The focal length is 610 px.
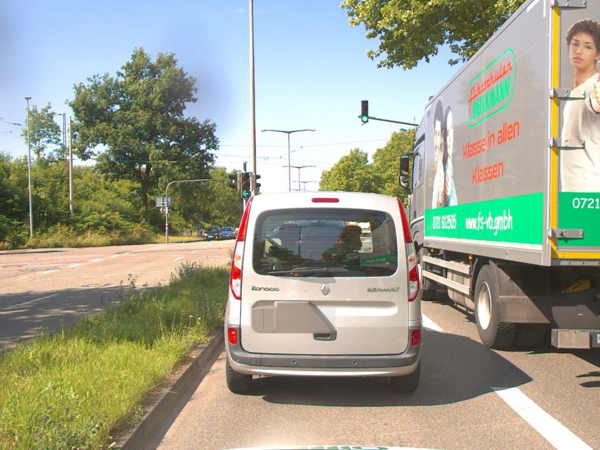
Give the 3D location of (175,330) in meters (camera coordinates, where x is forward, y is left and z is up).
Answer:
(7.31, 1.49, -1.21)

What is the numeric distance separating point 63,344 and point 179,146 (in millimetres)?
69032

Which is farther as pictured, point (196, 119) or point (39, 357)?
point (196, 119)

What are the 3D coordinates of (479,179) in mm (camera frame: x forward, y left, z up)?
(7901, -2359, 568)

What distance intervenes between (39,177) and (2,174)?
3.65m

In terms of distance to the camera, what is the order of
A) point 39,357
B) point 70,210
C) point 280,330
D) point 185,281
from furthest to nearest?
1. point 70,210
2. point 185,281
3. point 39,357
4. point 280,330

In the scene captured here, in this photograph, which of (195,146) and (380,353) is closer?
(380,353)

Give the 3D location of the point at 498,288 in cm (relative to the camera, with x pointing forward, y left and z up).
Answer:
(727, -239, -73)

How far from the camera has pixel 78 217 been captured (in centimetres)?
4853

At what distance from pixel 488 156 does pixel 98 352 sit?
201 inches

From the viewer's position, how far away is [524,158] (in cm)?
615

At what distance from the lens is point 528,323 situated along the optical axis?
7147 millimetres

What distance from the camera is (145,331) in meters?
6.69

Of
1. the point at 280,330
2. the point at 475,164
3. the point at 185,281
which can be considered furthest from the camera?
the point at 185,281

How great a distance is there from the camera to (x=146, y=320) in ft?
25.5

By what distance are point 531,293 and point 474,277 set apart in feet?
5.49

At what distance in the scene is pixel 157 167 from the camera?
66.4 m

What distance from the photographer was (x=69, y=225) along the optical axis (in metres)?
47.6

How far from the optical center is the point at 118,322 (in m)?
7.44

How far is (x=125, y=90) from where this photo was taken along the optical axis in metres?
73.0

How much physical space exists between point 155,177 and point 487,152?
6872 centimetres

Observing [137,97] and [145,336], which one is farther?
[137,97]

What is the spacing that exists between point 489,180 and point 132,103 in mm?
65018
